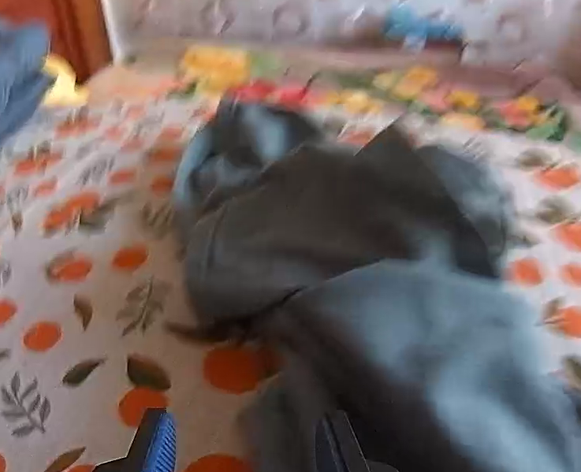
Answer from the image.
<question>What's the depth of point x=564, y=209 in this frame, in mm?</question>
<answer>355mm.</answer>
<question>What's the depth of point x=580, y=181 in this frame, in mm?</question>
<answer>392mm.</answer>
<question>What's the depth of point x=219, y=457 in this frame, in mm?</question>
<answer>201mm.</answer>
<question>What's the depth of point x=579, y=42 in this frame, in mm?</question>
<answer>1544mm.</answer>
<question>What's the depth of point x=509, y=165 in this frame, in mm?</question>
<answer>406mm.</answer>
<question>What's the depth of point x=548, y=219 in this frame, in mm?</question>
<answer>345mm.</answer>
